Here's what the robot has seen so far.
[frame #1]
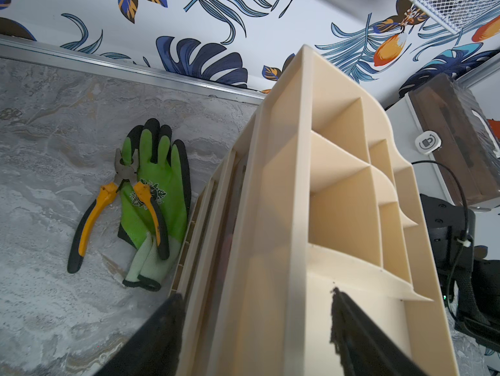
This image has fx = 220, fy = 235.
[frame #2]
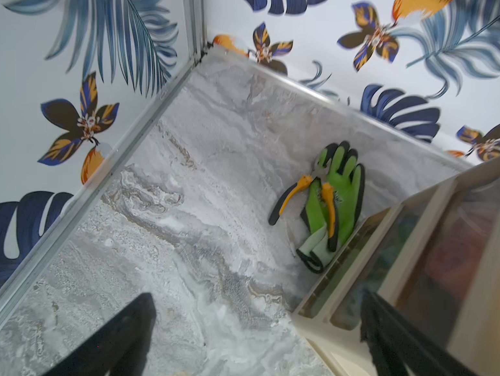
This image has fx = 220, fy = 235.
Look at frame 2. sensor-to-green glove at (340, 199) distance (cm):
38.3
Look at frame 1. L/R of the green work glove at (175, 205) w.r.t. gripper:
left
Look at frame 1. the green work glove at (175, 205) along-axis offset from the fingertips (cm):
21.5
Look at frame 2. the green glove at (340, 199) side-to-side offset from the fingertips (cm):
right 14.2
